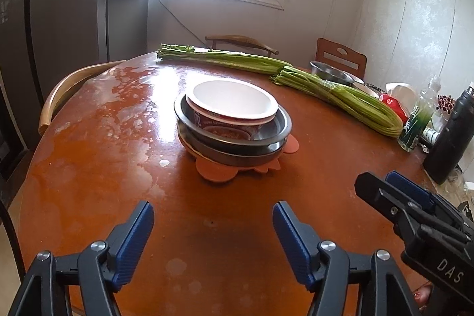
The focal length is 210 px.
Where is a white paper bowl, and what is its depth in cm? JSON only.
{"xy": [229, 97], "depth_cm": 25.9}
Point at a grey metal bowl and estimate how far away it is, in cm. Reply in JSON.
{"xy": [275, 131], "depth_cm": 23.3}
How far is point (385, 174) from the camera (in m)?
0.301
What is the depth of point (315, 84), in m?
0.495
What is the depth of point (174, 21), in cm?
118.9
